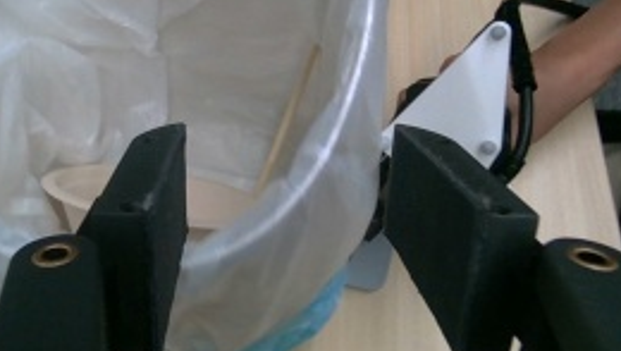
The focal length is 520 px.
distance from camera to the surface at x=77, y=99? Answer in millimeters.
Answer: ~289 mm
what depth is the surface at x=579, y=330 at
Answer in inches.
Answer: ~2.5 in
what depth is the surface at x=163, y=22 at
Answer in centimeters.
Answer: ~30.3 cm
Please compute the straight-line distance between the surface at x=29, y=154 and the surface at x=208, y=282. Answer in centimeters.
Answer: ~16.0 cm
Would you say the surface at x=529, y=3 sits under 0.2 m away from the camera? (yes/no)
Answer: no
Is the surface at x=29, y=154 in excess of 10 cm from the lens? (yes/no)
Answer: yes
